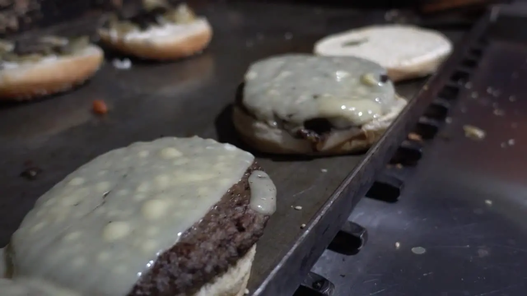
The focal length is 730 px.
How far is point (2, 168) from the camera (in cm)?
43.0
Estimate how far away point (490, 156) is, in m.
0.459
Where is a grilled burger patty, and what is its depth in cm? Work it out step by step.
Position in the image: (148, 223)
Endpoints: (6, 250), (274, 196)
Size in the image = sqrt((274 - 6)^2 + (250 - 196)^2) = 273 px
Real size: about 12.2 cm
Distance from the camera = focal length * real size / size in the image = 730 * 12.2 / 273 = 32.6 cm
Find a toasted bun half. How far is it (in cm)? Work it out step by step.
Position in the image: (305, 147)
Endpoints: (242, 137), (382, 132)
Size in the image = sqrt((382 - 242)^2 + (137 - 132)^2) = 140 px
Real size: about 8.1 cm
Distance from the camera = focal length * real size / size in the image = 730 * 8.1 / 140 = 42.2 cm
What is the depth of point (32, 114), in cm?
49.6
